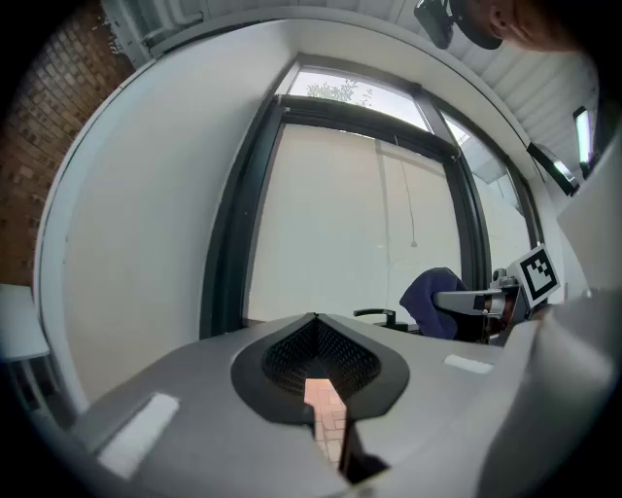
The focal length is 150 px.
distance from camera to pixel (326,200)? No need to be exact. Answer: 18 inches.
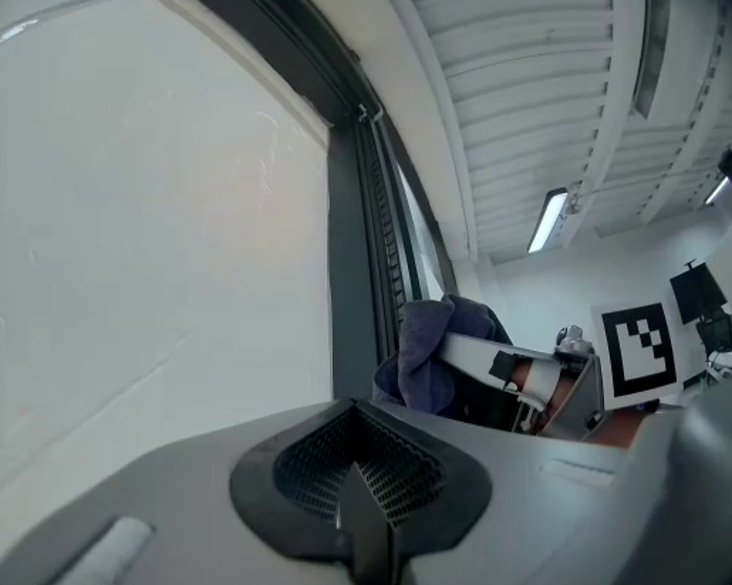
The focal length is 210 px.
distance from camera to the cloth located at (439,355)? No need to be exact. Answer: 7 inches.
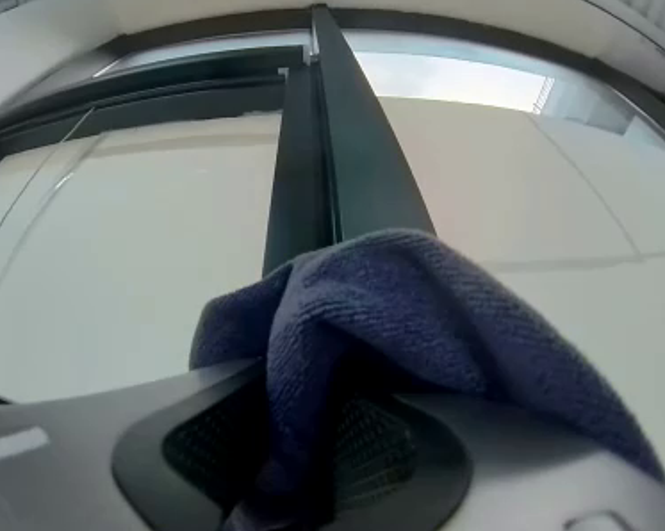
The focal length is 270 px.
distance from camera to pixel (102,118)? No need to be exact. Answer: 14 inches.
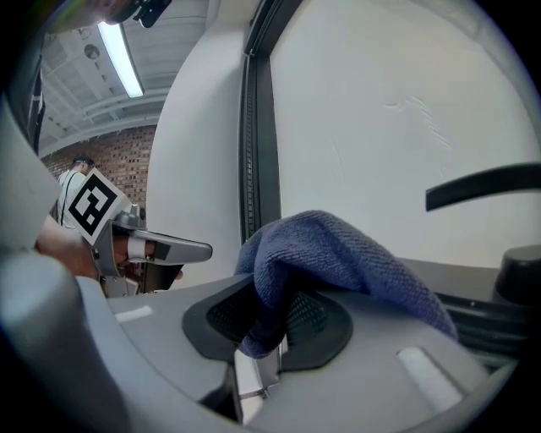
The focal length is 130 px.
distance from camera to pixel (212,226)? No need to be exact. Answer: 14 inches.
